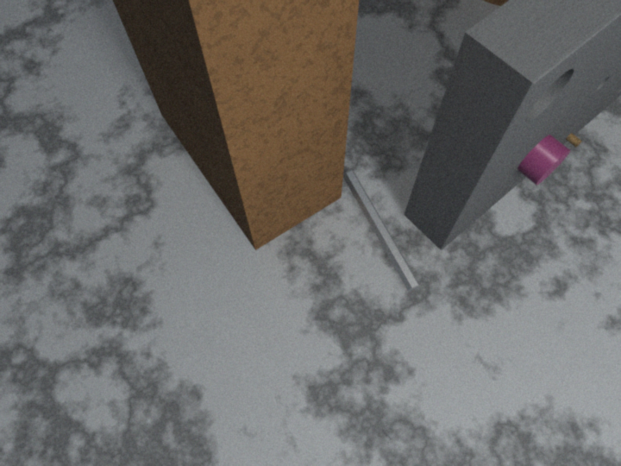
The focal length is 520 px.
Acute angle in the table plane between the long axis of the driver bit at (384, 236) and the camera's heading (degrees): 24
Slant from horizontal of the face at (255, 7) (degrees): 90
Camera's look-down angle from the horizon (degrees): 65
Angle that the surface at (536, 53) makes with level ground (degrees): 0
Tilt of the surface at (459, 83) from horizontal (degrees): 90
